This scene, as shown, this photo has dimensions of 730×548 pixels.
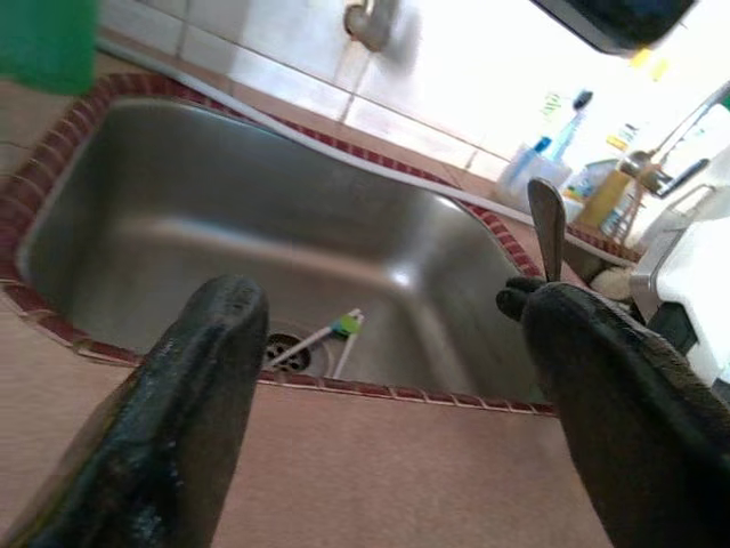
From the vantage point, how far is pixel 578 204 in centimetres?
62.6

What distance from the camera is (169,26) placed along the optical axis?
0.449 m

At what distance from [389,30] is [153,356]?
1.703 ft

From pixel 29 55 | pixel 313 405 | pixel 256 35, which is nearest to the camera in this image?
pixel 313 405

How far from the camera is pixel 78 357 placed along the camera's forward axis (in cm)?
17.1

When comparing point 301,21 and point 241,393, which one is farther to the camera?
point 301,21

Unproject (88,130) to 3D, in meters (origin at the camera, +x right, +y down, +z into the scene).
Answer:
(-0.190, -0.097, 0.307)

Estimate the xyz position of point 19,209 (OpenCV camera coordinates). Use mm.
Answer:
(-168, -31, 218)

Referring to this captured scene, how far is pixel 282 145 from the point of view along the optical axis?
45.7 centimetres

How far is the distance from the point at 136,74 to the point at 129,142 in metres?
0.061

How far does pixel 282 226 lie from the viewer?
51.3cm

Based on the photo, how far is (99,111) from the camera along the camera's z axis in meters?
0.330

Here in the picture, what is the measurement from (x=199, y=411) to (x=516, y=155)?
1.845 ft

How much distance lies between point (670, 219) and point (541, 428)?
0.587m

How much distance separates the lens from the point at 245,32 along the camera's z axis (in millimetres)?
468

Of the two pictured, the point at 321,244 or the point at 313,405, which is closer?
the point at 313,405

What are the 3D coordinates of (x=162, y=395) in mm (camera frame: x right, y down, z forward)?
(-27, 16, 60)

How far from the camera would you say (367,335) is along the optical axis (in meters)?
0.513

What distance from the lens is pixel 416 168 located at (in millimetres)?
545

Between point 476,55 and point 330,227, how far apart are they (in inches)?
10.60

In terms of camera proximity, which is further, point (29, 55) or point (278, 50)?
point (278, 50)

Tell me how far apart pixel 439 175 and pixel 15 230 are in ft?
1.464

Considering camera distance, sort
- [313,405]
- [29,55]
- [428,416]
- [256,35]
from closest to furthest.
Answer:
1. [313,405]
2. [428,416]
3. [29,55]
4. [256,35]
